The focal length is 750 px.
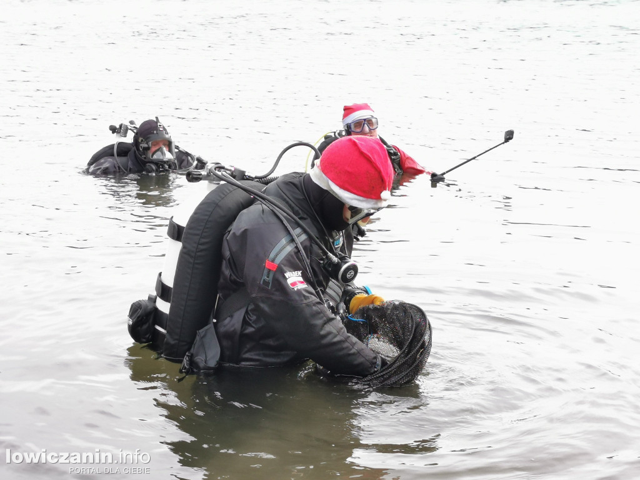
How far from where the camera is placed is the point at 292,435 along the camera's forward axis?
11.8 ft

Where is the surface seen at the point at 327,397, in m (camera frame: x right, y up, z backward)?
(0.04, -0.83, -3.90)

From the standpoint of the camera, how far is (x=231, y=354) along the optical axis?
3.66 metres

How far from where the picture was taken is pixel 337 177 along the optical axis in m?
3.41

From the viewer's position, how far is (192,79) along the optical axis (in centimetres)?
1858

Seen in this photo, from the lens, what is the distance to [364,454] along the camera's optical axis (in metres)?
3.45

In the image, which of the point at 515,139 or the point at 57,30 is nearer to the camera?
the point at 515,139

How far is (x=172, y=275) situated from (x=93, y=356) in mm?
1057

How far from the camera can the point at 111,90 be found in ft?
54.5

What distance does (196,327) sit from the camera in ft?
12.0

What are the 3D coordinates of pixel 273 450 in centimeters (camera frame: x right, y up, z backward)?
(-22, -97, -345)

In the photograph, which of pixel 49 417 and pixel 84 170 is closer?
pixel 49 417

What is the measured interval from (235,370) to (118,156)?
6.39m

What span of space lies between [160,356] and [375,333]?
1.18m

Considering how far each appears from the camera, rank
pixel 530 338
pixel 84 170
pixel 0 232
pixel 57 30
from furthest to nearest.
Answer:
pixel 57 30 > pixel 84 170 > pixel 0 232 > pixel 530 338

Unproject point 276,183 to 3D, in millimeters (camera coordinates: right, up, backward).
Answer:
(-214, 279, -3674)

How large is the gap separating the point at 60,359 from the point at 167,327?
3.57 ft

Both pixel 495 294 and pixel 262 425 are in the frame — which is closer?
pixel 262 425

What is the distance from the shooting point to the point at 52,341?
15.2 feet

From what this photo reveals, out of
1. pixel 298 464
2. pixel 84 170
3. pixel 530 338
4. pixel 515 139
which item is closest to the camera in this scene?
pixel 298 464

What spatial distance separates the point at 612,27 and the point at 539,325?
74.0 ft

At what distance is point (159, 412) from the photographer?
3785 mm

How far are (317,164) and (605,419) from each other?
1.98 meters
